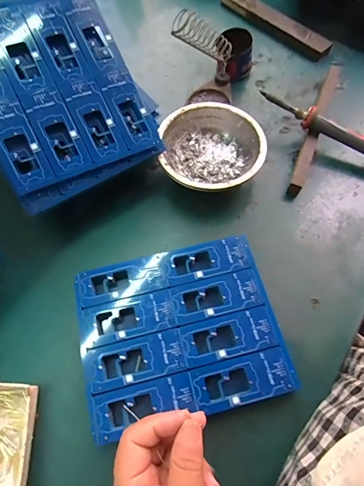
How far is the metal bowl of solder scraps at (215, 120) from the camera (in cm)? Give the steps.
Edge pixels: (157, 156), (266, 156)
Actual span: about 13.6 cm
Span in the image = 266 - 157 = 109 px
Focal length: about 320 px
Depth = focal length * actual span / span in the image = 320 * 13.6 / 109 = 39.9 cm
